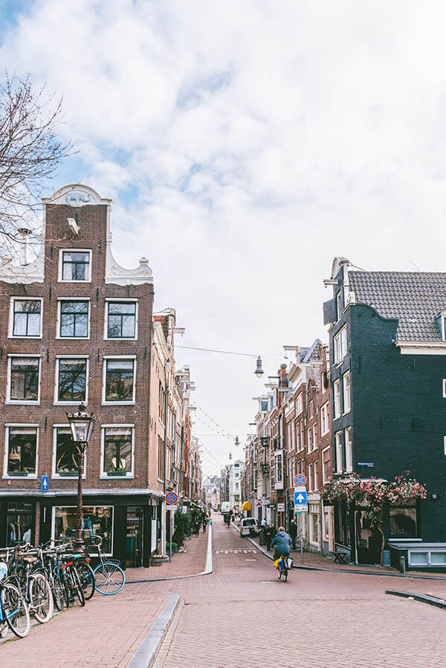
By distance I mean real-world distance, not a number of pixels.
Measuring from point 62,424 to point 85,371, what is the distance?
8.55 feet

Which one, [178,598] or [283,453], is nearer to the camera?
[178,598]

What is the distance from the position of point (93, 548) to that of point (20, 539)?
6.03 m

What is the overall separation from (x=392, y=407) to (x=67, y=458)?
14.5m

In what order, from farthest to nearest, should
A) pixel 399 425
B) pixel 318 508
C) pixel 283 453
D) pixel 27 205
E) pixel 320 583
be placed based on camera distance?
pixel 283 453, pixel 318 508, pixel 399 425, pixel 320 583, pixel 27 205

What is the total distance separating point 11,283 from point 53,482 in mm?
9242

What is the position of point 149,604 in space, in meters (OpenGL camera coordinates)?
(-1.64, -6.09, -16.17)

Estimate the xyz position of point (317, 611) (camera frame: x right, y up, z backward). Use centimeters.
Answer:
(193, -571, -1476)

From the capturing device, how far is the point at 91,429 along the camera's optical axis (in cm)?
2012

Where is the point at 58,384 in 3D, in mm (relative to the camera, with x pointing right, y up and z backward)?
(-7432, -2298, -32500)

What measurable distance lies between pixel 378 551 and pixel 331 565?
2054mm

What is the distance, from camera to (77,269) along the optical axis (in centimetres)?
3334

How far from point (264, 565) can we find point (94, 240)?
1684cm

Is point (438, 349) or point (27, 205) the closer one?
point (27, 205)

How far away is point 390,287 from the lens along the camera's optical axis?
112 feet

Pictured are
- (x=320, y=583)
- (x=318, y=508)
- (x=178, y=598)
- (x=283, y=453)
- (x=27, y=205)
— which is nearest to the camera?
(x=27, y=205)

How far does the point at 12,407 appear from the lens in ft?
105

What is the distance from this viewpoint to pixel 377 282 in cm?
3438

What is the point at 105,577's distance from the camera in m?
17.5

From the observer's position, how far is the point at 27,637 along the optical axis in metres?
10.8

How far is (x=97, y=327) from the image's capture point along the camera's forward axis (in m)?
32.8

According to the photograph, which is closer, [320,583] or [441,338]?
[320,583]

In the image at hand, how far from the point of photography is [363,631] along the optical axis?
11820 mm
